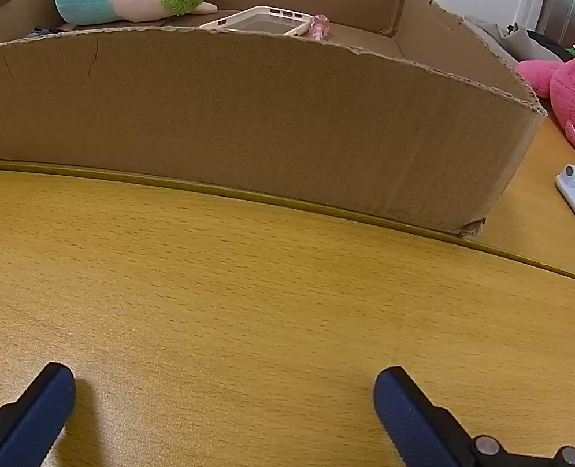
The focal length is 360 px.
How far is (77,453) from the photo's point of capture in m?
0.089

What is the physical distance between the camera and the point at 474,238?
178 millimetres

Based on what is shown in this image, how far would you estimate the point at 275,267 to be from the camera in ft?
0.496

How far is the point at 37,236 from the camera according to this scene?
14.0 cm

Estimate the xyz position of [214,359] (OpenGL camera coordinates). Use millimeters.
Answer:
(-25, -45, -121)

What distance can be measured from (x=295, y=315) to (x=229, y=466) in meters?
0.063

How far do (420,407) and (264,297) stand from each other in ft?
0.251

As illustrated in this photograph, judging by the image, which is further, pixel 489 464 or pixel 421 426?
pixel 421 426

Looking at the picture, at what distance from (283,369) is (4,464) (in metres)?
0.097

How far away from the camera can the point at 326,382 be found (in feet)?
0.398

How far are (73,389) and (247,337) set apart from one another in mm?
68

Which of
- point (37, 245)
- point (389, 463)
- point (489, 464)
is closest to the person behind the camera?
point (489, 464)

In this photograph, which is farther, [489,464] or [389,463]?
[389,463]

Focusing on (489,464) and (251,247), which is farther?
(251,247)

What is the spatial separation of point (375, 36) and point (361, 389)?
337mm

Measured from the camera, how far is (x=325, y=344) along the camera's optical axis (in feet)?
0.431

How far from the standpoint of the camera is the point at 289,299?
0.142m

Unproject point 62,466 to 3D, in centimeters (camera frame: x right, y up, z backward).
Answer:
(-7.5, -8.1, -8.5)

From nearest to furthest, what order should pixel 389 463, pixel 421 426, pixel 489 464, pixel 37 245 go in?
pixel 489 464
pixel 421 426
pixel 389 463
pixel 37 245

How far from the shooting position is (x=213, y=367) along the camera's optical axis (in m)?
0.119

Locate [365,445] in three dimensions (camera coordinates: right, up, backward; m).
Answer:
(0.031, -0.073, -0.108)

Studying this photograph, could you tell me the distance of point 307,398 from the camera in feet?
0.383

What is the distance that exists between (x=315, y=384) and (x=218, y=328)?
0.139 ft
